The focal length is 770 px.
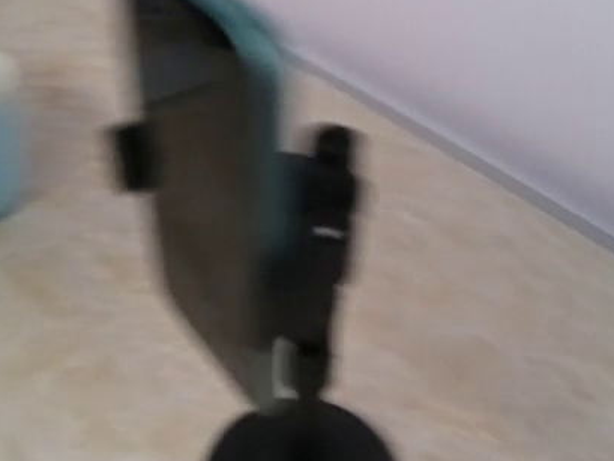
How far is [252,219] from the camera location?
181 millimetres

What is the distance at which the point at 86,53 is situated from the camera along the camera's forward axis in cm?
69.2

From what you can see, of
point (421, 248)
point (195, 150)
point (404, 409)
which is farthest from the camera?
point (421, 248)

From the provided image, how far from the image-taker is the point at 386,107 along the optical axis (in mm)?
689

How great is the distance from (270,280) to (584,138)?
0.462 metres

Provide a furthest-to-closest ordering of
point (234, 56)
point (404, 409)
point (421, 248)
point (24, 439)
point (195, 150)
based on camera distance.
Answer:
point (421, 248), point (404, 409), point (24, 439), point (195, 150), point (234, 56)

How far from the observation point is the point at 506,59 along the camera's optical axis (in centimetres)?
59.6

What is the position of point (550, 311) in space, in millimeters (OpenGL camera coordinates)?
(175, -59, -537)

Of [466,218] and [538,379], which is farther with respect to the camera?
[466,218]

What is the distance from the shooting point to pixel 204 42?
0.531 ft

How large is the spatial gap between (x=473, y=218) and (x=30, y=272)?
33.4 cm

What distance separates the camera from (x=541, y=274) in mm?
560

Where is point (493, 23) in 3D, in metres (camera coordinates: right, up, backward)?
(0.149, 0.164, -0.587)

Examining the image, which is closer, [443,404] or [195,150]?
[195,150]

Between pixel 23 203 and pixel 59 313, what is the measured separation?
0.109 metres

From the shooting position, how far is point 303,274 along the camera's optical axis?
201mm

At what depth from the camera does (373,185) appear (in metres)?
0.608

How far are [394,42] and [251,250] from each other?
1.682 ft

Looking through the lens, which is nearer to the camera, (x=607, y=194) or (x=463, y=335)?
(x=463, y=335)

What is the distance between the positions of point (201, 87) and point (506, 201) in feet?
1.556

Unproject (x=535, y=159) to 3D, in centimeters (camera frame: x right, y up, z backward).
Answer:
(19.3, 5.9, -63.0)

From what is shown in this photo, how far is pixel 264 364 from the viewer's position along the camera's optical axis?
0.227 m

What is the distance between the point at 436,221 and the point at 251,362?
0.379 m
